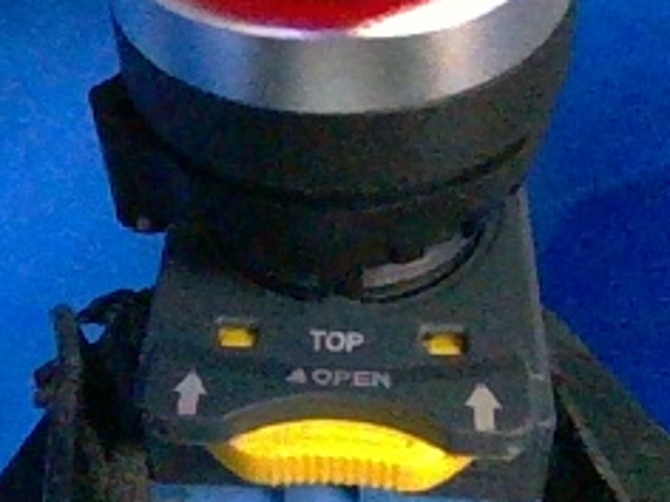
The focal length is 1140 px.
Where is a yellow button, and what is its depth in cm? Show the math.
Position in the image: (319, 449)
Opposite edges: (214, 449), (469, 460)
Span in the image = √((469 - 214)² + (460 - 449)²) = 255 px
True span ≈ 1.7 cm
Distance = focal length · true span / span in the image = 1140 · 1.7 / 255 = 7.6 cm
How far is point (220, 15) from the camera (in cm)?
6.5
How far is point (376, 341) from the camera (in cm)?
7.8
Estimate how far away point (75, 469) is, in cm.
7.4
